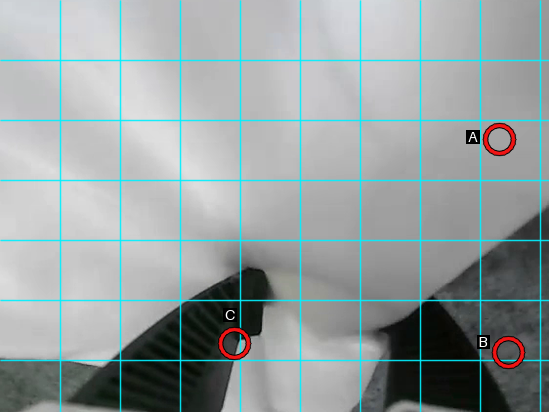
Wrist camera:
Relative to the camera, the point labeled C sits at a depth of eleven centimetres.
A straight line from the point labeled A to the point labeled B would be seven centimetres long.
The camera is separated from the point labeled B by thirteen centimetres.
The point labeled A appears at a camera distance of ten centimetres.
